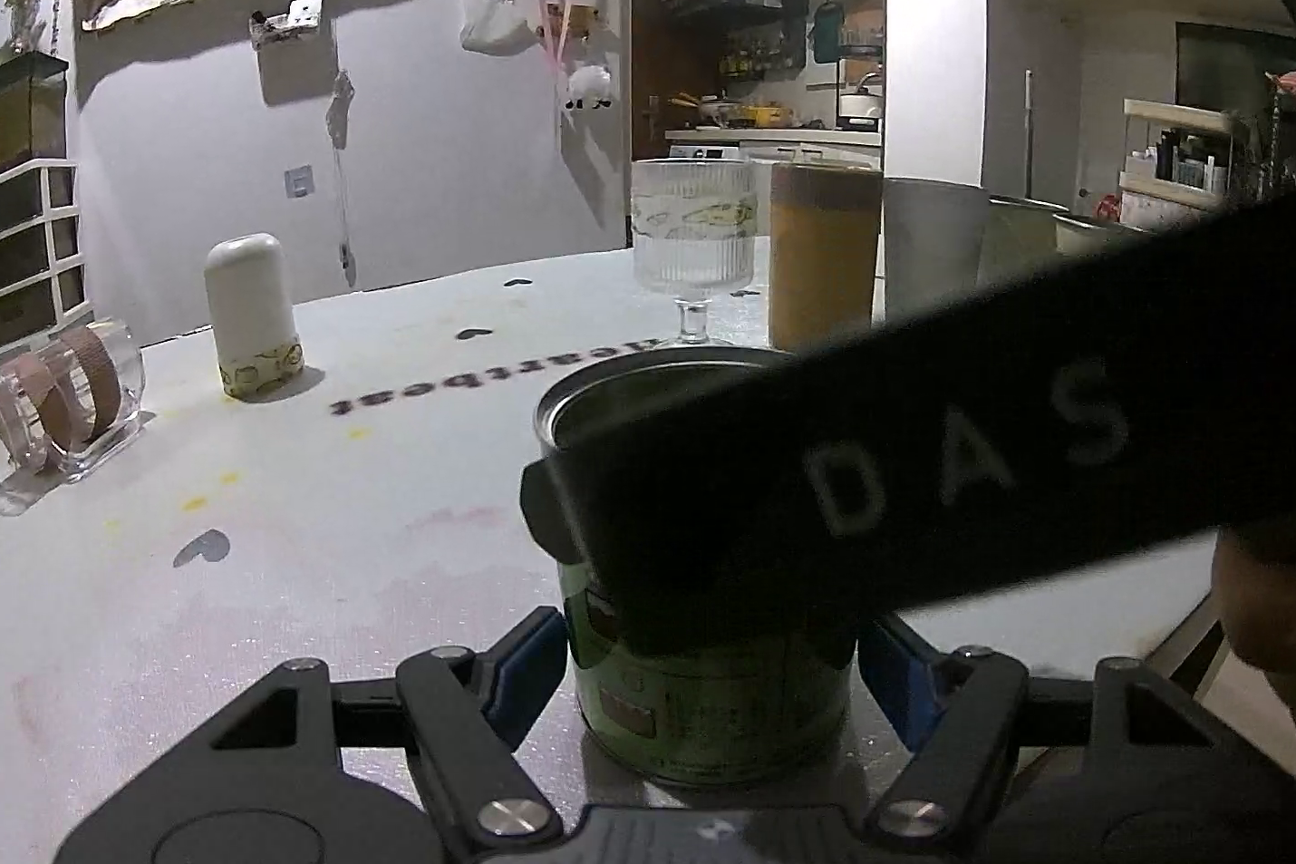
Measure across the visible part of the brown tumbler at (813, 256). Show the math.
Real size ≈ 6.4 cm
Edge pixels: (772, 256), (875, 257)
Apparent size = √((875 − 772)² + (257 − 256)²) = 103 px
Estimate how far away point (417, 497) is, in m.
0.263
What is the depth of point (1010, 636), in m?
0.191
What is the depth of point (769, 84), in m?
3.054
